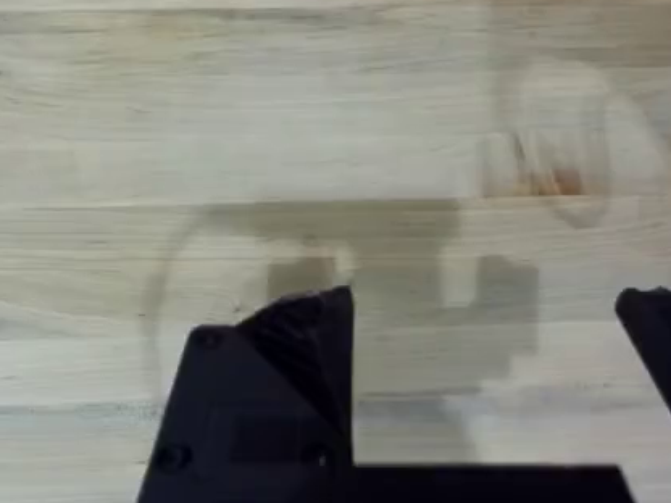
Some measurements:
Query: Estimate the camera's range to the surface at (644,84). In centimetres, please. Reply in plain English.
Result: Maybe 41.9 cm.
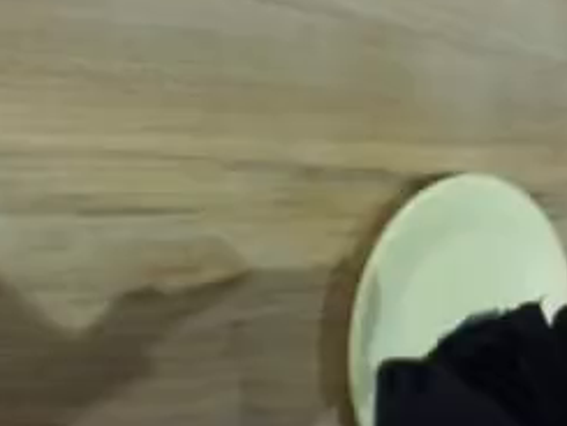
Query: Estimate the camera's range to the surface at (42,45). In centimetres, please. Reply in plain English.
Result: Maybe 20.3 cm.
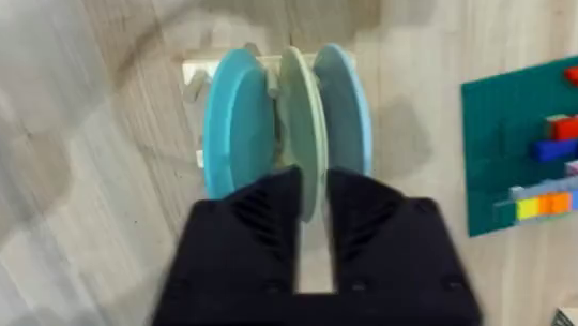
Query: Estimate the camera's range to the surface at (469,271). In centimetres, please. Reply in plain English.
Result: Maybe 40.4 cm.
